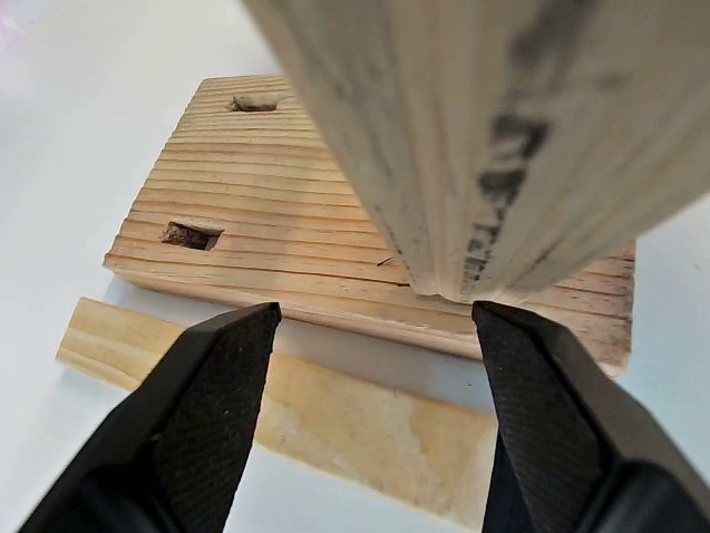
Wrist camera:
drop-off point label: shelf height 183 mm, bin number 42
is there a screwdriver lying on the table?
no, there isn't

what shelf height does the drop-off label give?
the label gives a shelf height of 183 mm.

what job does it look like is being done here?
it looks like wooden pieces are being put together or taken apart.

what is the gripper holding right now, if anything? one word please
nothing

How far apart are the spot at (490, 144) and the spot at (116, 331) in real space, point to point?
19.8 centimeters

